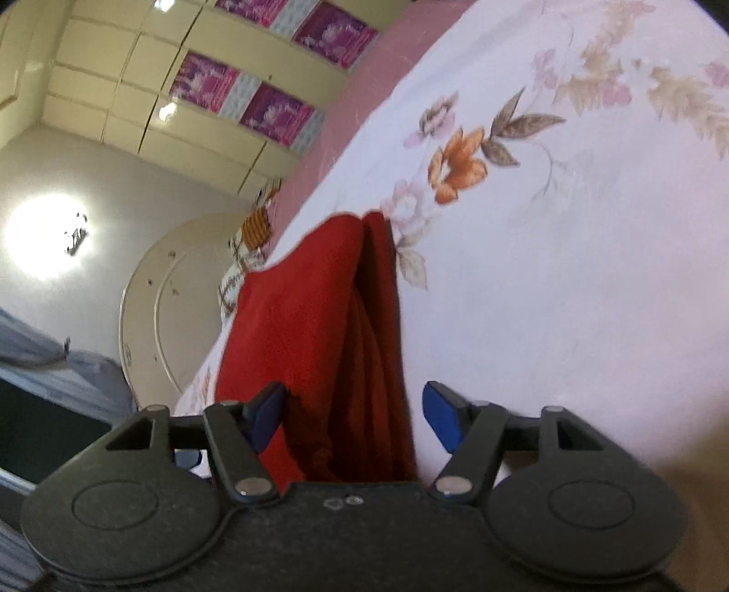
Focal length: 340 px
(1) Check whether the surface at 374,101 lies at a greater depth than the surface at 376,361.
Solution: yes
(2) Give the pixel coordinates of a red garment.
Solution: 328,328
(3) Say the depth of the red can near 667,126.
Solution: This photo doesn't show any red can.
